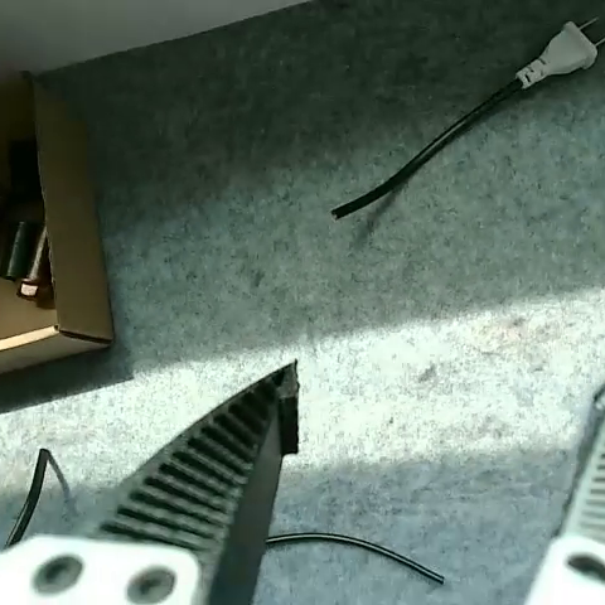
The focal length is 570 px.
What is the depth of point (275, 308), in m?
0.309
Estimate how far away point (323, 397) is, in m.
0.295
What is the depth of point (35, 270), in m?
0.322
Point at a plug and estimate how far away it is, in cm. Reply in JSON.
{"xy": [571, 51], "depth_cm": 28.7}
